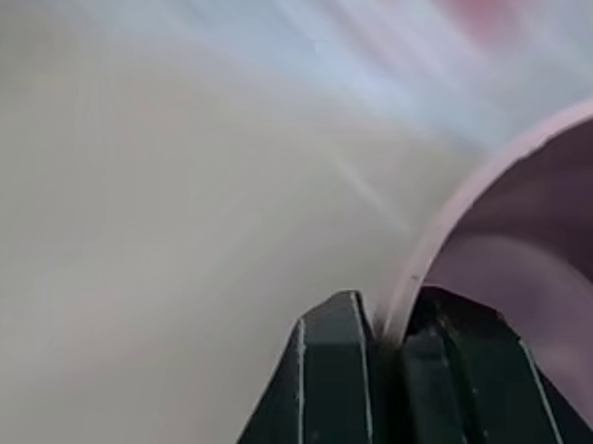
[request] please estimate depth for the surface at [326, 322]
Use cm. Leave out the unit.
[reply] 8
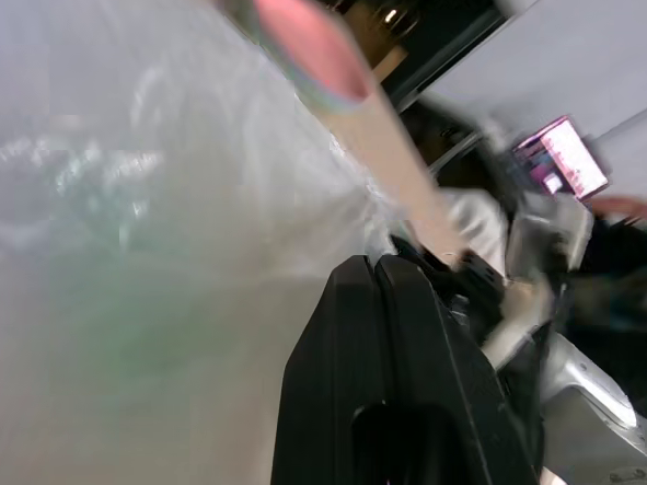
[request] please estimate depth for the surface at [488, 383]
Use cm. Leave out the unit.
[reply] 6
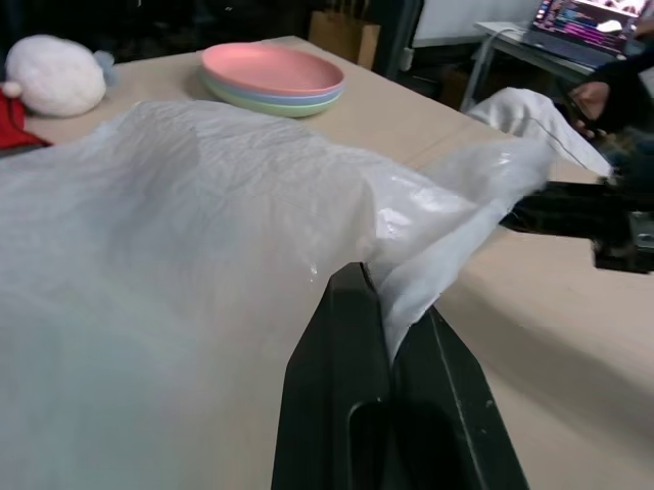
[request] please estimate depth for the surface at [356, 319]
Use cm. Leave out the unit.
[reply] 7
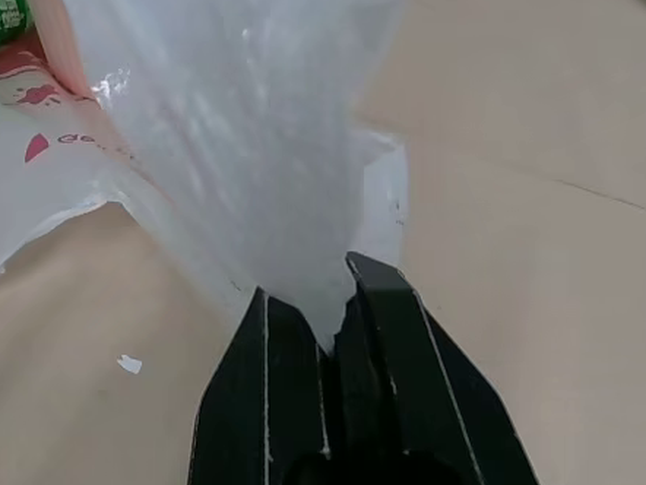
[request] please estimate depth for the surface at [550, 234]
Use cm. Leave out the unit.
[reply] 24
